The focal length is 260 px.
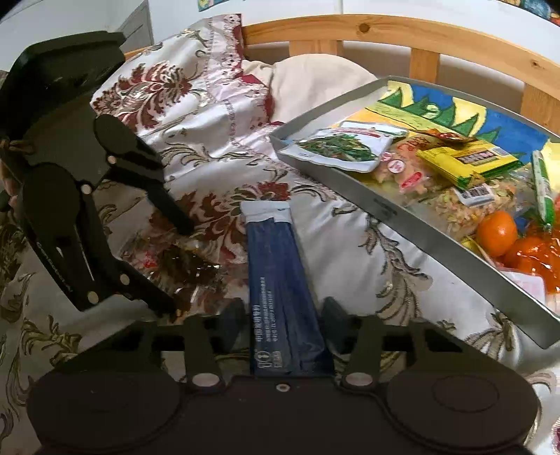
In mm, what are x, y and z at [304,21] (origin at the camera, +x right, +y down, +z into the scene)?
(40, -420, 366)

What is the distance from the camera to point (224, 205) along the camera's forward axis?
0.797ft

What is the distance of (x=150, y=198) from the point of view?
7.99 inches

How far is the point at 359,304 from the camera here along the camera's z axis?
0.155m

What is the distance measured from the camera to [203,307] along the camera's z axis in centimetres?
17.2

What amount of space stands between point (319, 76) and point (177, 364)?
0.447m

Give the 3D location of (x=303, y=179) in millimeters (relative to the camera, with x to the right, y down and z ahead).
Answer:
(20, -65, 266)

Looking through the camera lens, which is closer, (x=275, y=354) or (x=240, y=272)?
(x=275, y=354)

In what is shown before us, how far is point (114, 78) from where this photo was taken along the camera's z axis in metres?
0.319

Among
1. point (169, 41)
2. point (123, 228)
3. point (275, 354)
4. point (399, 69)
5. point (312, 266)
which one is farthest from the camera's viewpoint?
point (169, 41)

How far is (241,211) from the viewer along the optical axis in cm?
22.6

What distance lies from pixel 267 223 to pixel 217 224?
0.167ft

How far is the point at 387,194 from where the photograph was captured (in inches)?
7.49

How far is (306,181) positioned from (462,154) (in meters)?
0.155

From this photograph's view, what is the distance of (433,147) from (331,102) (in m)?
0.177

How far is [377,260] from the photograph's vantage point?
17.6 cm

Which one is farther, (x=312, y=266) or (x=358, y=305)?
(x=312, y=266)

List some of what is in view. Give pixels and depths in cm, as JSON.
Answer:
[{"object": "grey metal tray", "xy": [403, 217], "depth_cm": 17.0}, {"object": "wooden bed rail", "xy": [385, 28], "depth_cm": 28.3}, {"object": "long blue packet", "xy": [280, 280], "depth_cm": 15.0}, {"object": "cream pillow", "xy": [315, 80], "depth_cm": 37.9}, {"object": "yellow packet", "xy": [469, 161], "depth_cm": 15.8}]
